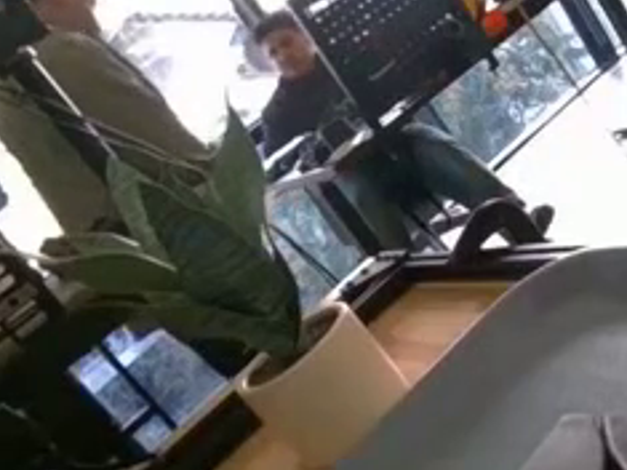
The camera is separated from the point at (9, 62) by 1.364 meters.
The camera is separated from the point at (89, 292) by 0.599 meters.
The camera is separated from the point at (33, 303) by 0.612 meters.
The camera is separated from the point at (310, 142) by 2.674 meters.
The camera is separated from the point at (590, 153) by 3.537 meters.
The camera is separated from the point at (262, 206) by 0.609 meters.
